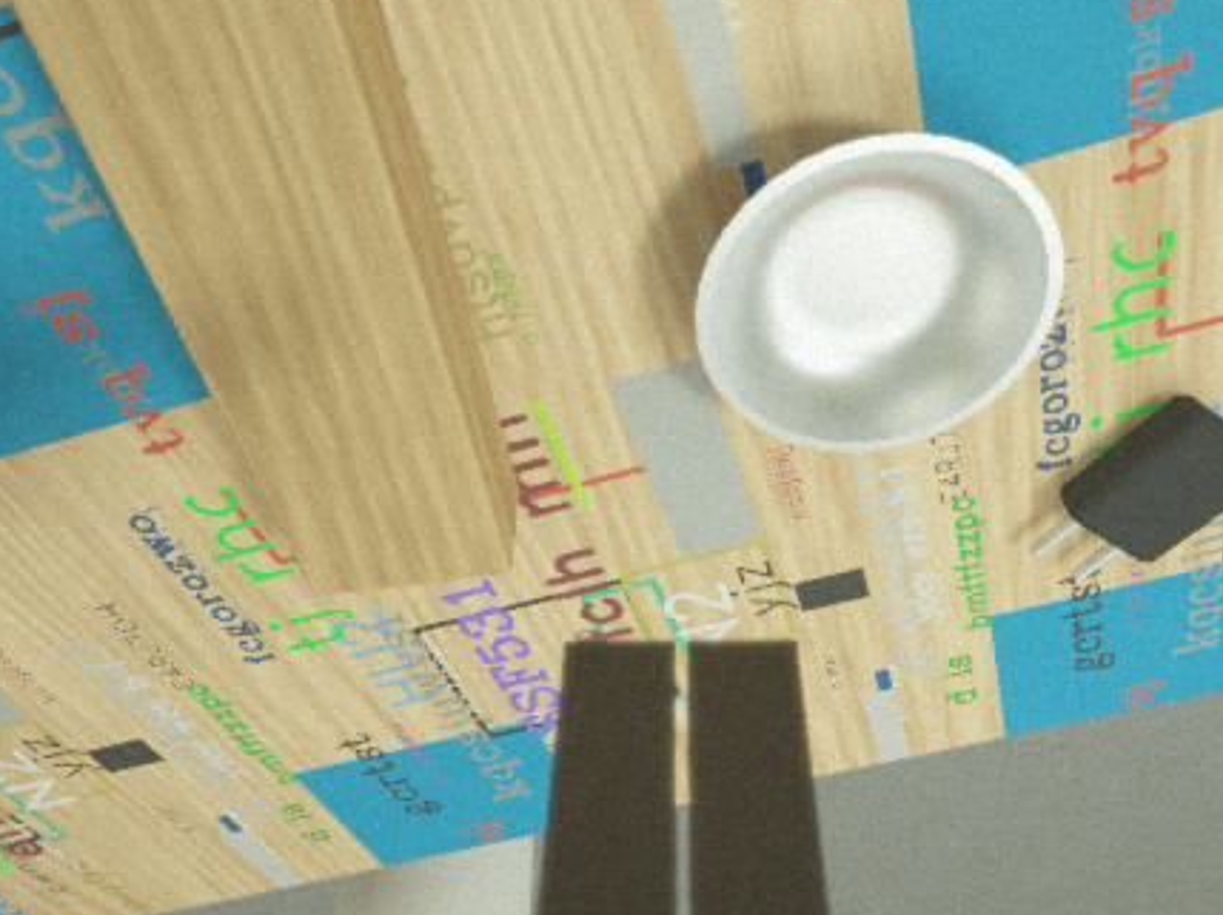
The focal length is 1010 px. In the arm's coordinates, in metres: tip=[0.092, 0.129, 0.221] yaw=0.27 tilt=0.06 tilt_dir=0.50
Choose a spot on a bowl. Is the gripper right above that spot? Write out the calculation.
Bowl: at (879, 292)
Going straight down, the gripper lands at: (638, 103)
Offset right in the picture ~ 0.056 m
Offset up in the picture ~ -0.045 m
Picture right, in the arm's axes = (cos(yaw), sin(yaw)) = (cos(0.27), sin(0.27)) = (0.964, 0.267)
Picture up, in the arm's axes = (-sin(yaw), cos(yaw)) = (-0.267, 0.964)
Move = offset right * picture right + offset up * picture up = 0.056 * (0.964, 0.267) + (-0.045) * (-0.267, 0.964) = (0.066, -0.028) m
Target = tip + move = (0.092, 0.129) + (0.066, -0.028) = (0.158, 0.101) m
Length of the move = sqrt(0.066**2 + (-0.028)**2) = 0.072 m
Lined up (within 0.02 m)? 0.072 >= 0.02, so no
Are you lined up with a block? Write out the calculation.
Block: at (289, 235)
Going straight down, the gripper lands at: (638, 103)
Offset right in the picture ~ -0.067 m
Offset up in the picture ~ -0.010 m
Picture right, in the arm's axes = (cos(yaw), sin(yaw)) = (cos(0.27), sin(0.27)) = (0.964, 0.267)
Picture up, in the arm's axes = (-sin(yaw), cos(yaw)) = (-0.267, 0.964)
Move = offset right * picture right + offset up * picture up = -0.067 * (0.964, 0.267) + (-0.010) * (-0.267, 0.964) = (-0.062, -0.028) m
Target = tip + move = (0.092, 0.129) + (-0.062, -0.028) = (0.030, 0.101) m
Length of the move = sqrt((-0.062)**2 + (-0.028)**2) = 0.068 m
Lined up (within 0.02 m)? 0.068 >= 0.02, so no
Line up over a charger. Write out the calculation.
Charger: at (1158, 486)
Going straight down, the gripper lands at: (638, 103)
Offset right in the picture ~ 0.137 m
Offset up in the picture ~ -0.101 m
Picture right, in the arm's axes = (cos(yaw), sin(yaw)) = (cos(0.27), sin(0.27)) = (0.964, 0.267)
Picture up, in the arm's axes = (-sin(yaw), cos(yaw)) = (-0.267, 0.964)
Move = offset right * picture right + offset up * picture up = 0.137 * (0.964, 0.267) + (-0.101) * (-0.267, 0.964) = (0.159, -0.061) m
Target = tip + move = (0.092, 0.129) + (0.159, -0.061) = (0.251, 0.068) m
Length of the move = sqrt(0.159**2 + (-0.061)**2) = 0.170 m
Lined up before moving (within 0.02 m)? 0.170 >= 0.02, so no
